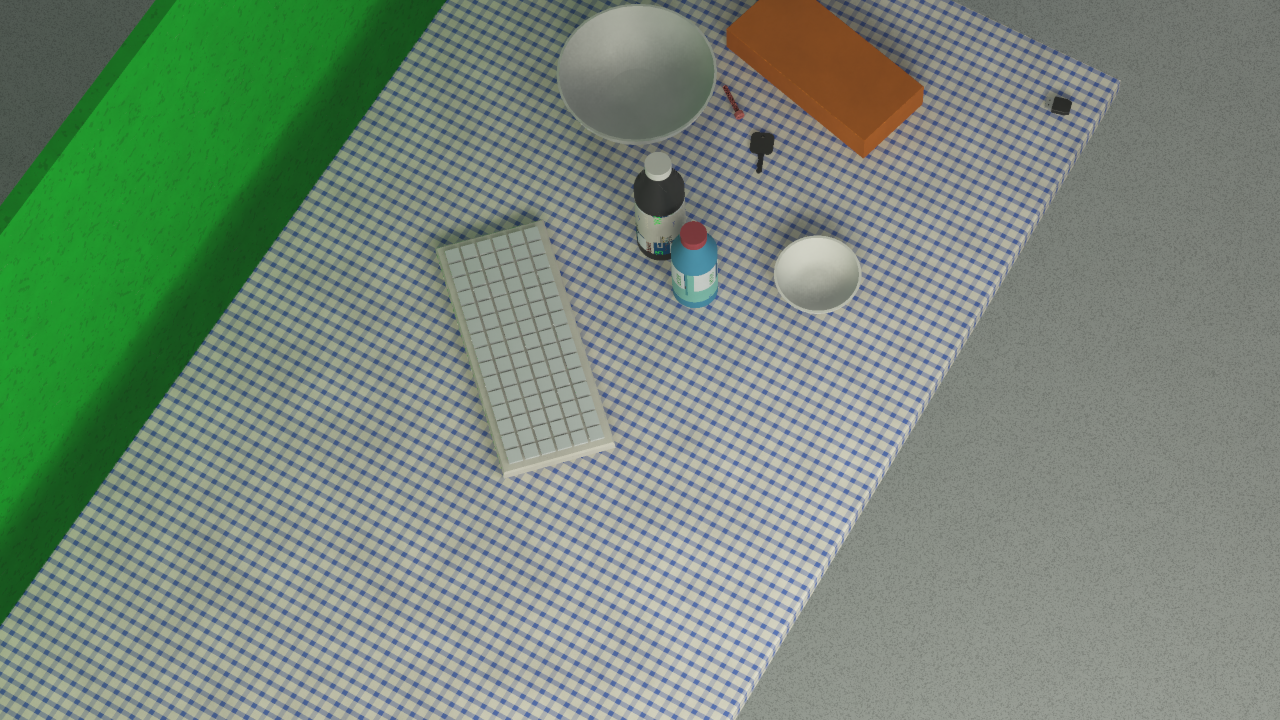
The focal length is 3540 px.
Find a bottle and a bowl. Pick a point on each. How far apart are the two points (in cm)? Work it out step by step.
Bottle: pixel (658, 206), depth ≈ 398.6 cm
Bowl: pixel (817, 274), depth ≈ 408.0 cm
Offset in the image plane ≈ 19.8 cm
Depth offset = 408.0 - 398.6 = 9.4 cm
Total distance = √(offset in the image plane² + depth offset²) = √(19.8² + 9.4²) = 21.9 cm
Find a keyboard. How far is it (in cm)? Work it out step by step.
Location: (524, 349)
Opposite edges: (470, 364), (578, 331)
Size in pixels = √((578 - 470)² + (364 - 331)²) = 113 px
Physical size ≈ 12.9 cm
Depth = focal length · physical size / size in pixels = 3540 · 12.9 / 113 = 404.1 cm
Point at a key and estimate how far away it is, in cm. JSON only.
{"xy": [761, 147], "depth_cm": 415.8}
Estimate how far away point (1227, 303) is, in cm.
477.4
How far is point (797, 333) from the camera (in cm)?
405.2
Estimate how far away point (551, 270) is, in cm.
408.2
